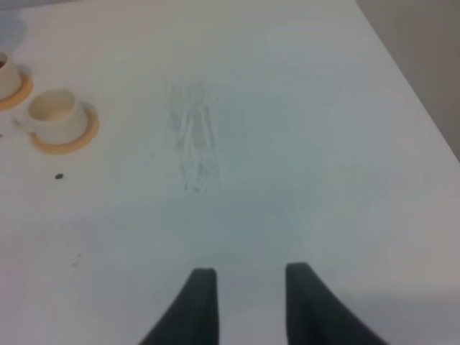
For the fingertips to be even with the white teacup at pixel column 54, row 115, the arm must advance 37 cm.
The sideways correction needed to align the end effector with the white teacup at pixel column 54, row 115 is 20 cm to the left.
